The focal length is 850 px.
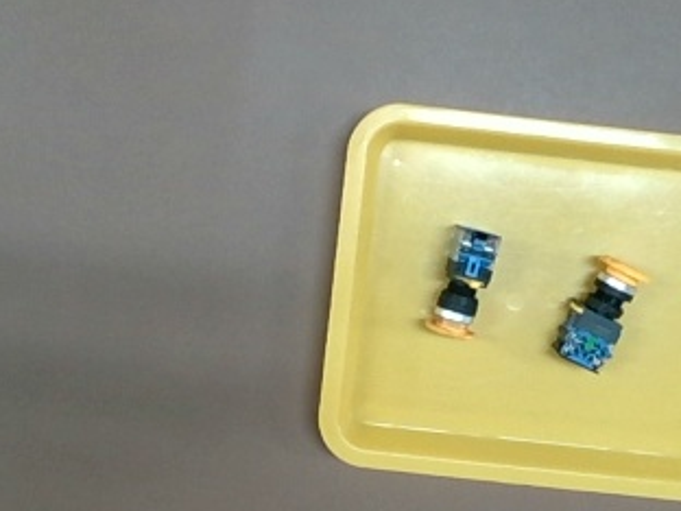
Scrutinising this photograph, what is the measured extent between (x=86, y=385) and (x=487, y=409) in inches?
12.06

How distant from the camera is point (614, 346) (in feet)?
2.091

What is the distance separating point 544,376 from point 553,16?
0.872 feet

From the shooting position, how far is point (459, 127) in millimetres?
601

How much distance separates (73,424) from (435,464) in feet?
0.909

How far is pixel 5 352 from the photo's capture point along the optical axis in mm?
638

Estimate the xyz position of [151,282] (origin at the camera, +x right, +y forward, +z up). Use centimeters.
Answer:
(-14.1, 63.3, -2.1)

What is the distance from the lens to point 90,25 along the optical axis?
61.4 centimetres

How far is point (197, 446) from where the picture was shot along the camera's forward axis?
64.5cm

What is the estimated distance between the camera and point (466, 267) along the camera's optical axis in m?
0.603

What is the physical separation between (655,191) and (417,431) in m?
0.252

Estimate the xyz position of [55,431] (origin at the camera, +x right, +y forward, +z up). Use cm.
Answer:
(-21.9, 64.4, -13.5)

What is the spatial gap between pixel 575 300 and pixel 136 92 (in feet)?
1.179

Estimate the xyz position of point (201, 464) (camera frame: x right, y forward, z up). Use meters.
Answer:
(-0.107, 0.647, -0.161)

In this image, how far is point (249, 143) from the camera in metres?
0.622

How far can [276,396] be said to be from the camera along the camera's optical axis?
2.103 feet

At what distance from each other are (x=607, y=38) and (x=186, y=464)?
17.57 inches

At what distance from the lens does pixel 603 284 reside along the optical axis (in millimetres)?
607
